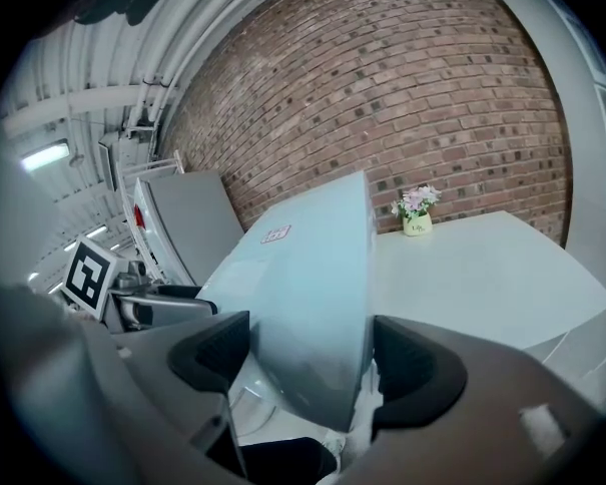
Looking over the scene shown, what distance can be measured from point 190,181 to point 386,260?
44.54 inches

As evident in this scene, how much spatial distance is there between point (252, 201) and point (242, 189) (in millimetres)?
121

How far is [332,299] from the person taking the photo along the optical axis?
0.082 m

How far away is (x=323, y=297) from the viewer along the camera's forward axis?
3.37 inches

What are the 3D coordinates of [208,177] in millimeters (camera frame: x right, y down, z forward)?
(-647, -438, 901)

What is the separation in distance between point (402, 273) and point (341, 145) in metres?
0.598

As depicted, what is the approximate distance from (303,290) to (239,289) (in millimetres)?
62

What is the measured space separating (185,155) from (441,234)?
2.043 metres

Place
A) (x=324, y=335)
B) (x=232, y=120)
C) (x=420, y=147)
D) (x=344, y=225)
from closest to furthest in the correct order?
(x=324, y=335) → (x=344, y=225) → (x=420, y=147) → (x=232, y=120)

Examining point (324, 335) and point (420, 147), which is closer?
point (324, 335)

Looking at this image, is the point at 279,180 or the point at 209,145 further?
the point at 209,145

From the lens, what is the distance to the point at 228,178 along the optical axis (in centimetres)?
103.1

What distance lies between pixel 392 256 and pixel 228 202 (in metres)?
1.058

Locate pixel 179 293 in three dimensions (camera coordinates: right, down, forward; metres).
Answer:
(-0.195, 0.079, 0.197)

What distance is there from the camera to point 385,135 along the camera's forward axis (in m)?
0.512

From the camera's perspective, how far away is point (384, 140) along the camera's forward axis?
0.523 meters

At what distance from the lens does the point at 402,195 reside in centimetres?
58.7

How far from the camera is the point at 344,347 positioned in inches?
2.40

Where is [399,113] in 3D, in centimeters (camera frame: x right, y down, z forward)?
(39.2, -53.8, 44.0)

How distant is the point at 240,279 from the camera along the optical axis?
0.131 meters

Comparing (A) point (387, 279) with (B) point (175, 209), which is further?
(B) point (175, 209)

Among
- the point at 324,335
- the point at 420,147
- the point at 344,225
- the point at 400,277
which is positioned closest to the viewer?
the point at 324,335

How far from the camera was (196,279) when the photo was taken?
0.751 metres
